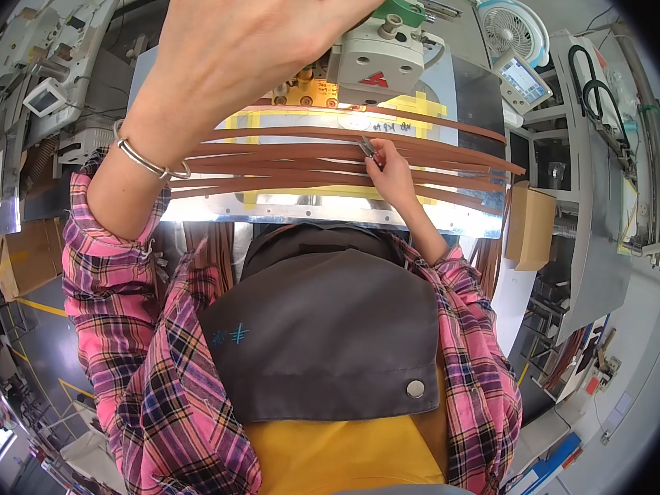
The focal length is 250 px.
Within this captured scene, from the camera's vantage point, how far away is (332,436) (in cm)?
14.5

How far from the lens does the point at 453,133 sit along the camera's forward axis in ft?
1.582

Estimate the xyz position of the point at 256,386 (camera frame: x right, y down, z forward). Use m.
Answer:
(-0.055, 0.106, 0.167)

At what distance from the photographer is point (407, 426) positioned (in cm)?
15.3

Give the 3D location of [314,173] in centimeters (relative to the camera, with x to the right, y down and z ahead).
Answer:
(-2.8, -13.9, 45.9)

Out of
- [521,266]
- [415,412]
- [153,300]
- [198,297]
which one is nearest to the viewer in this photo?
[415,412]

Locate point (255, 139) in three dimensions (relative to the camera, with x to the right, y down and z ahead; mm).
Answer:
(-142, -210, 445)

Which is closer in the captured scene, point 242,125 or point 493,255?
point 242,125

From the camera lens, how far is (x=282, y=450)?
134mm

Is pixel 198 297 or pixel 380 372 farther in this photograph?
pixel 198 297

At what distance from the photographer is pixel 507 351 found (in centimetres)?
110.4

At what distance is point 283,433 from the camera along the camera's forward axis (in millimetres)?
146

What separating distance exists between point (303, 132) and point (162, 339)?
42.9 cm

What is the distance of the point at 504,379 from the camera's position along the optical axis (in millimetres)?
193

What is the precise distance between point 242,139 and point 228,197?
0.384 feet

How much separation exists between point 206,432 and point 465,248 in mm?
1037

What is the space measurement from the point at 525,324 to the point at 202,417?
8.419ft

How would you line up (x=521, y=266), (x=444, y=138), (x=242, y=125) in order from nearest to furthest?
(x=242, y=125) < (x=444, y=138) < (x=521, y=266)

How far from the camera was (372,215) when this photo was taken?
0.501m

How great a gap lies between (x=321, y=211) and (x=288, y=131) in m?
0.172

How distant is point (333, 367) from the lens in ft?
0.608

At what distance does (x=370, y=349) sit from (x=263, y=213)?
0.358m

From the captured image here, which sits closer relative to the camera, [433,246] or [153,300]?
[153,300]
